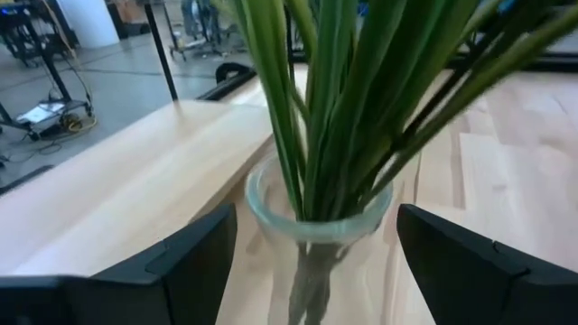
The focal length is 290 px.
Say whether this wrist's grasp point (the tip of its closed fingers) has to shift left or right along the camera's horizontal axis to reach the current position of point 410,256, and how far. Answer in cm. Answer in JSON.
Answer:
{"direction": "right", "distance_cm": 2.9}

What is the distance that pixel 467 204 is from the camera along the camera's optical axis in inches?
11.68

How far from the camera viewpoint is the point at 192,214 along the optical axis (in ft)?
0.816

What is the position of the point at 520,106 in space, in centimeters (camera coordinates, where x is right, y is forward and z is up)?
(34.5, 43.5, 8.8)

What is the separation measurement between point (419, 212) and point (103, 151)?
1.214 ft

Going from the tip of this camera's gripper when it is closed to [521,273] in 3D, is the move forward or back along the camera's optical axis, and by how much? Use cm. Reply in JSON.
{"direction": "back", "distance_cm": 5.1}

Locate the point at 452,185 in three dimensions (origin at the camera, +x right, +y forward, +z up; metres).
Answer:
(0.178, 0.321, -0.022)

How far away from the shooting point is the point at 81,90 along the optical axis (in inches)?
117.46

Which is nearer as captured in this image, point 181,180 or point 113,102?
point 181,180

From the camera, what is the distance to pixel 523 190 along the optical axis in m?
0.300

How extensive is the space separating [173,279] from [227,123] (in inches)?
14.06

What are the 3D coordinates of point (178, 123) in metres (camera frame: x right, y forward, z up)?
(-0.159, 0.409, 0.059)

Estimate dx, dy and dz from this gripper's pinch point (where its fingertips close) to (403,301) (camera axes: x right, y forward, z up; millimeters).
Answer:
(74, 110, -84)

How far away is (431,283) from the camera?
0.085m

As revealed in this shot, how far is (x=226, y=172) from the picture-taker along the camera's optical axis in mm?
299

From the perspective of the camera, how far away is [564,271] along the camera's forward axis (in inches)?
2.40

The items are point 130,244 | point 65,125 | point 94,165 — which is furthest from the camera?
point 65,125

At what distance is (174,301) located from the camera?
0.062 meters

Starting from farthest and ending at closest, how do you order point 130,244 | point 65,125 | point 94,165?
point 65,125 → point 94,165 → point 130,244

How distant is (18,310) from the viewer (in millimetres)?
35

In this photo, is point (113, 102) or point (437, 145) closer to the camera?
point (437, 145)

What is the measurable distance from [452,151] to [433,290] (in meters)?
0.332

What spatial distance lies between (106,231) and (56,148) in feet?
8.394

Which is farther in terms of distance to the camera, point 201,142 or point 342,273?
point 201,142

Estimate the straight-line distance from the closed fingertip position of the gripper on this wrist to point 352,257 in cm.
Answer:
16.4

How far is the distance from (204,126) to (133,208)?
16.7 cm

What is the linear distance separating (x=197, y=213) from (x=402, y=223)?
191 mm
